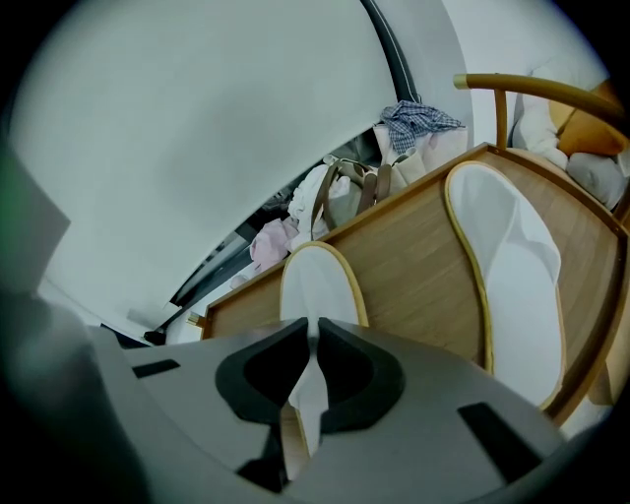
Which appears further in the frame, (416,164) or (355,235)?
(416,164)

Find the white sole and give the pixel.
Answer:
[321,285]

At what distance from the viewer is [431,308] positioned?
108mm

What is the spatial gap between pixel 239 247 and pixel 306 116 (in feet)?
2.601

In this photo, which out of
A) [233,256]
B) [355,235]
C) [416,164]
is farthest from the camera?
[233,256]

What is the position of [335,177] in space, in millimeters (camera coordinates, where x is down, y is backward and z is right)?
(-220, -435, 64)

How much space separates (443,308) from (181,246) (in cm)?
81.5

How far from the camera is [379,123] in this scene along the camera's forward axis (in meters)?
0.471

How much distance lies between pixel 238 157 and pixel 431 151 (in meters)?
0.621

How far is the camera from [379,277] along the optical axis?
15.1cm

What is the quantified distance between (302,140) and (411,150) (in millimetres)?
350

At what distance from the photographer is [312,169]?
19.57 inches

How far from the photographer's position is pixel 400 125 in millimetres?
373

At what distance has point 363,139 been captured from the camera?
0.627 m

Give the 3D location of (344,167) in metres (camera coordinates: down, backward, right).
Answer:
(-0.252, -0.428, 0.092)

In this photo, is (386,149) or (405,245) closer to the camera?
(405,245)

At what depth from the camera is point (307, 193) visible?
18.89 inches

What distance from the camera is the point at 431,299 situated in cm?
11.2
